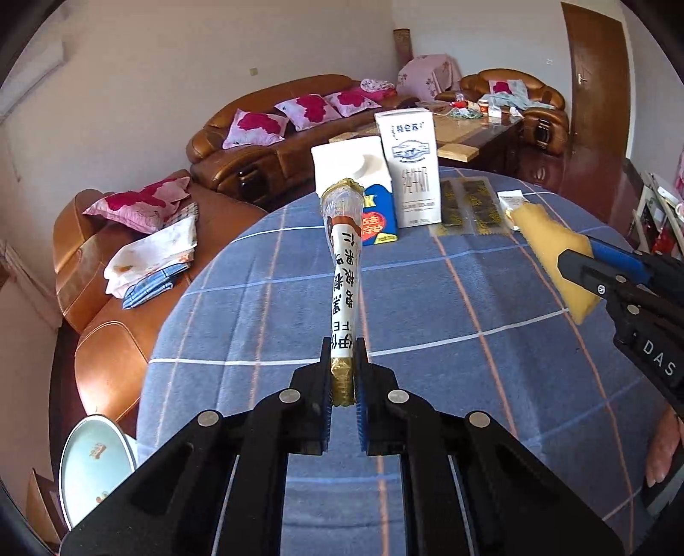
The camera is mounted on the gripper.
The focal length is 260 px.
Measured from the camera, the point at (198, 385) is 19.1 centimeters away.
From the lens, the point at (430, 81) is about 252.2 centimeters away.
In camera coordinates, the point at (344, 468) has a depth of 13.7 centimeters.
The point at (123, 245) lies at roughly 89.3 centimeters from the camera.
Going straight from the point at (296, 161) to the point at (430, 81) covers 236.1 centimeters.
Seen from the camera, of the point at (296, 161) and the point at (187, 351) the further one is the point at (296, 161).
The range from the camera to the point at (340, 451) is 14.5 centimeters.
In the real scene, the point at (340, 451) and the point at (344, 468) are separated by 1.2 centimeters, point to point.
